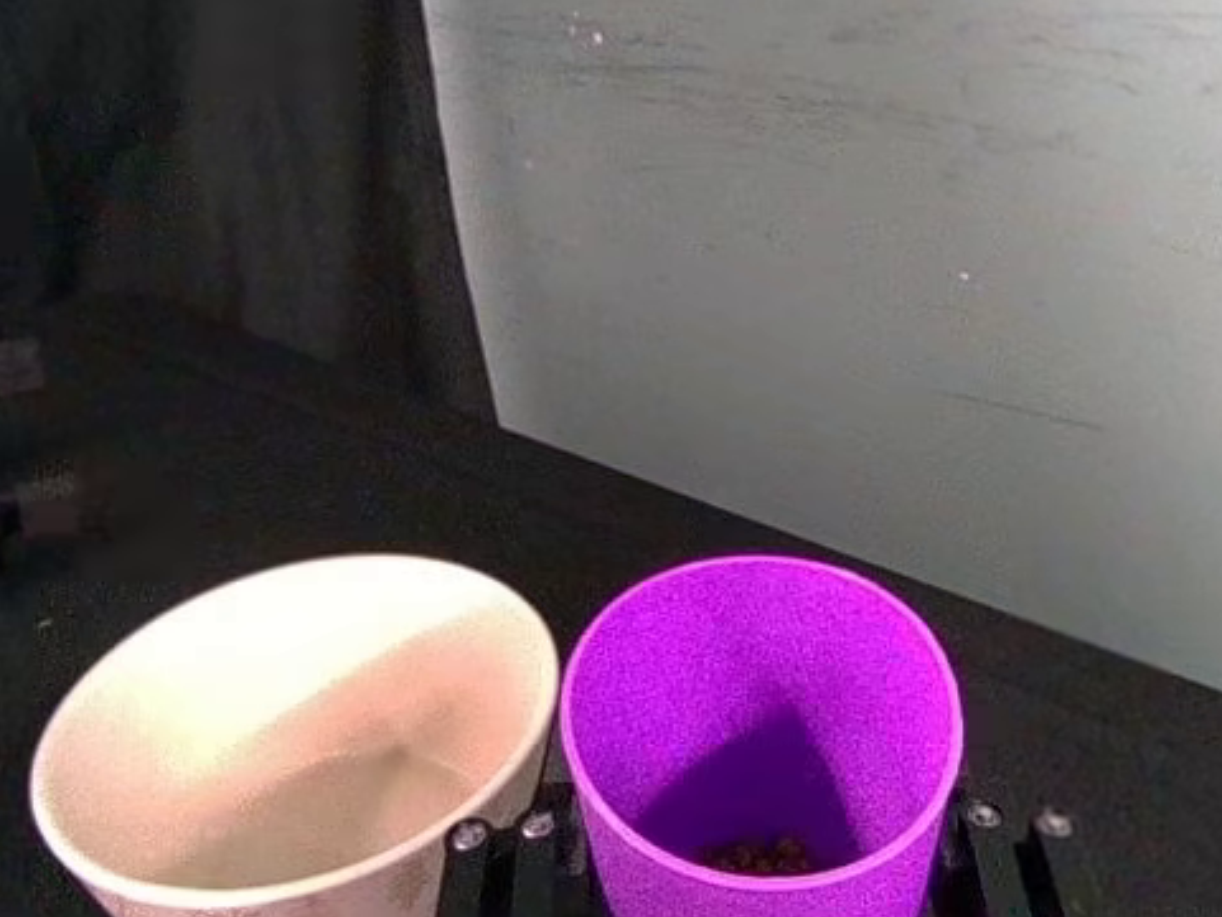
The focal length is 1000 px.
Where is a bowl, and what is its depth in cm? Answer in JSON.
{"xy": [290, 763], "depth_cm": 32.7}
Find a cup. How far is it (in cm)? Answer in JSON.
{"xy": [760, 745], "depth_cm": 16.3}
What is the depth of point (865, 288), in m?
0.750
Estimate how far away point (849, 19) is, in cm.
68.7
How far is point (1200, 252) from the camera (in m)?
0.607
